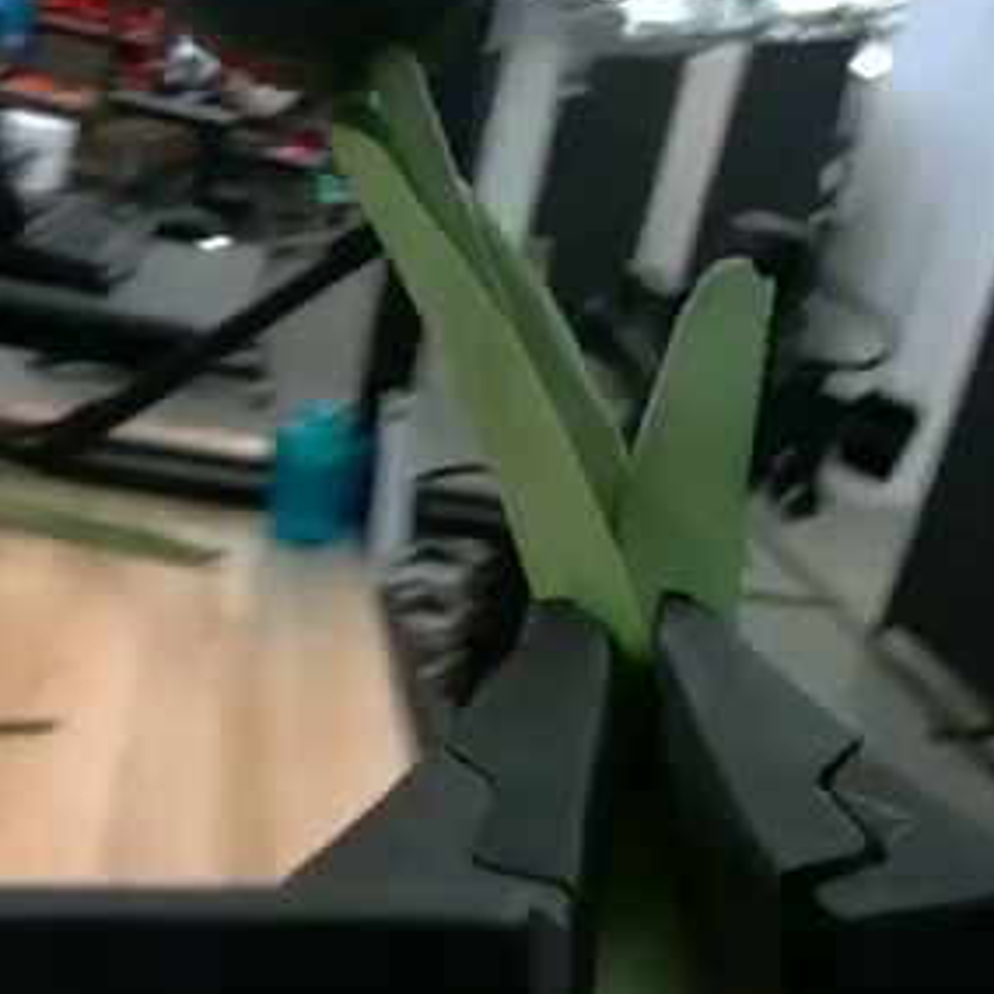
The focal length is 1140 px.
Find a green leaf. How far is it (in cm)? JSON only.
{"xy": [684, 509], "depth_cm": 11.3}
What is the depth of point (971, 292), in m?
4.229
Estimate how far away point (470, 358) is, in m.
0.116
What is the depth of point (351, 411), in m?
0.842
